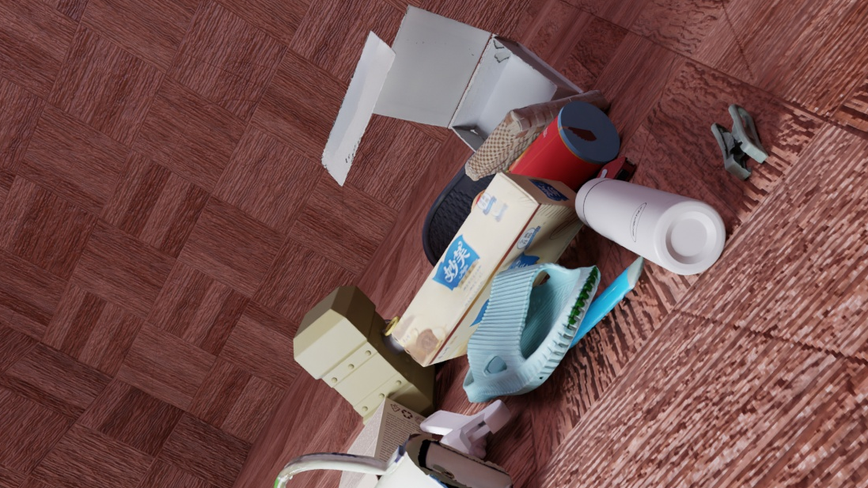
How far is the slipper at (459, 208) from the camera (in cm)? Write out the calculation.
Edge pixels: (493, 174), (432, 265)
Real span across the view ≈ 17.9 cm
Span in the image = sqrt((493 - 432)^2 + (265 - 174)^2) = 110 px
Focal length ≈ 730 px
Distance = focal length * real span / span in the image = 730 * 17.9 / 110 = 118.8 cm
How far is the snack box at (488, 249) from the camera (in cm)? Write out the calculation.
Edge pixels: (560, 182), (402, 349)
Real span across the view ≈ 24.1 cm
Span in the image = sqrt((560 - 402)^2 + (349 - 182)^2) = 230 px
Distance = focal length * real span / span in the image = 730 * 24.1 / 230 = 76.5 cm
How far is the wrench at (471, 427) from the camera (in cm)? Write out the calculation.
Edge pixels: (419, 424), (505, 424)
Real span across the view ≈ 8.9 cm
Span in the image = 505 - 419 = 86 px
Distance = focal length * real span / span in the image = 730 * 8.9 / 86 = 75.5 cm
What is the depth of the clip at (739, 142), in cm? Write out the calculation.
Edge pixels: (733, 104), (758, 163)
Real span across the view ≈ 4.8 cm
Span in the image = sqrt((758 - 733)^2 + (163 - 104)^2) = 64 px
Distance = focal length * real span / span in the image = 730 * 4.8 / 64 = 54.8 cm
